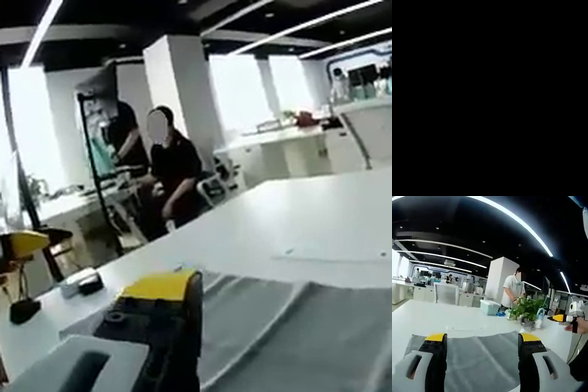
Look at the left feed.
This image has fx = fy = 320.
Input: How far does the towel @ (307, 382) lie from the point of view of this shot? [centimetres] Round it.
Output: I'd estimate 29 centimetres.
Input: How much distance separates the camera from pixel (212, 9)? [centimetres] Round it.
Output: It's 388 centimetres away.
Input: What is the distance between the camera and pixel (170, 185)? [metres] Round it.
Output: Estimated at 2.49 metres.
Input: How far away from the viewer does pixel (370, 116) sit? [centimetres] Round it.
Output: 109 centimetres.
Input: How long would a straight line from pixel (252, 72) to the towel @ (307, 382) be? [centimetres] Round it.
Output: Around 586 centimetres.
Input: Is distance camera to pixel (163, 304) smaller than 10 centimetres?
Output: yes
